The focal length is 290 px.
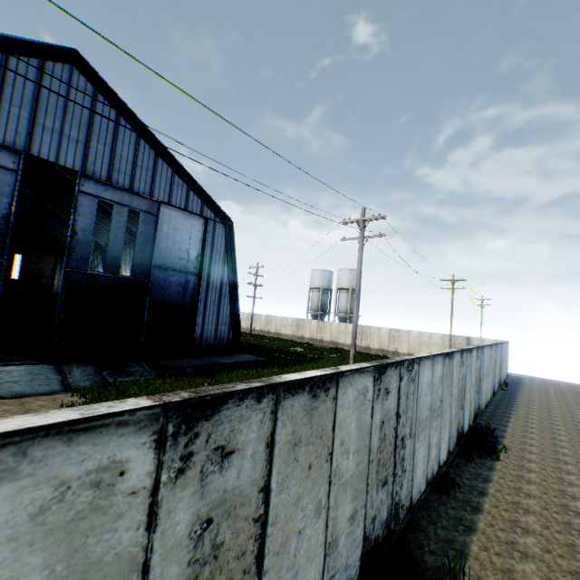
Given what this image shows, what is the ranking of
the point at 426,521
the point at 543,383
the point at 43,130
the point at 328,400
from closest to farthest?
the point at 328,400, the point at 426,521, the point at 43,130, the point at 543,383

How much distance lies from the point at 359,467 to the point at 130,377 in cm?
1492

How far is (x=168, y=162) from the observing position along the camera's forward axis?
66.2ft

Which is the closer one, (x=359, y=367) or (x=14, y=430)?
(x=14, y=430)

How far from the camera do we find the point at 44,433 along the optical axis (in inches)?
63.4

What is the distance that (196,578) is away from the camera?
2.36m

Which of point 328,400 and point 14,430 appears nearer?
point 14,430

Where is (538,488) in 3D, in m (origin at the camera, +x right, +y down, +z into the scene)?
(7.51, 5.97, 8.75)

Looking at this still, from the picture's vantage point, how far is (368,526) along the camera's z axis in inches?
191

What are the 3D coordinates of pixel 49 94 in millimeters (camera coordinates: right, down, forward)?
(-12653, -10270, 15250)

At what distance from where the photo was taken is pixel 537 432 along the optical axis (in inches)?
541

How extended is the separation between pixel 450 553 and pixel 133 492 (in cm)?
706

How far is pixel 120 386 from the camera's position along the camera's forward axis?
13812 mm

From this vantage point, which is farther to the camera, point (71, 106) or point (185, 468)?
point (71, 106)

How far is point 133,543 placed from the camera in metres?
1.98

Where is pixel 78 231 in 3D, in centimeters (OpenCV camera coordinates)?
(-1182, -327, 1620)

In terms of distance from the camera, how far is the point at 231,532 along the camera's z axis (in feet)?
8.63

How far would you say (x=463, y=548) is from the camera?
19.9 feet

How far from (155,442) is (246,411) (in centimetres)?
86

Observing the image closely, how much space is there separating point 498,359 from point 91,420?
2613cm

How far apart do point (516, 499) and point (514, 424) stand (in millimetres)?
8394

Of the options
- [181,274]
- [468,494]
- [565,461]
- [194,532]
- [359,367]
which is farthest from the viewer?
[181,274]

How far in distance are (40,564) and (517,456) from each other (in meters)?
14.3
